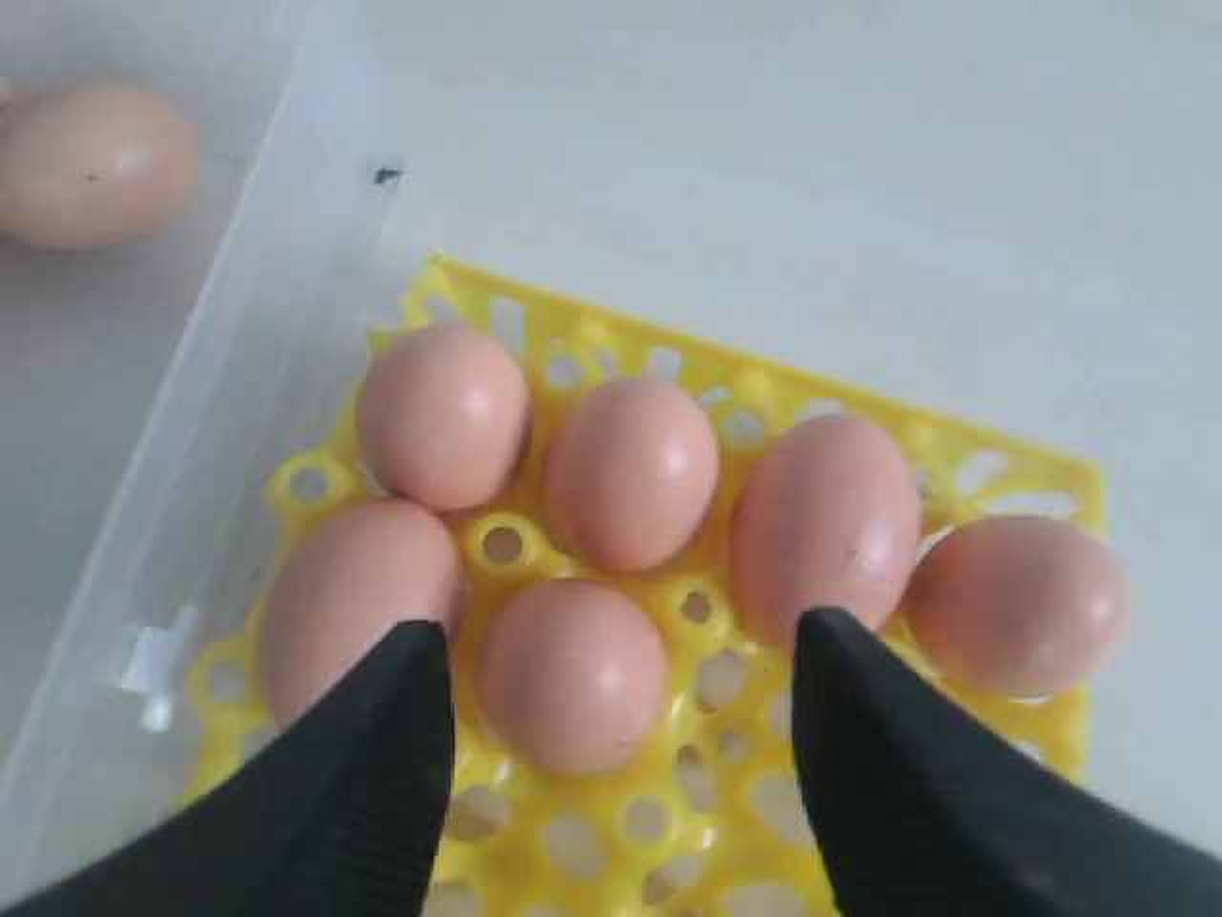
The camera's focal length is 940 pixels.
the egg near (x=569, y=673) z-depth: 19 cm.
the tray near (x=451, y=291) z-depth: 26 cm.
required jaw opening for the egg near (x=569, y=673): 4 cm.
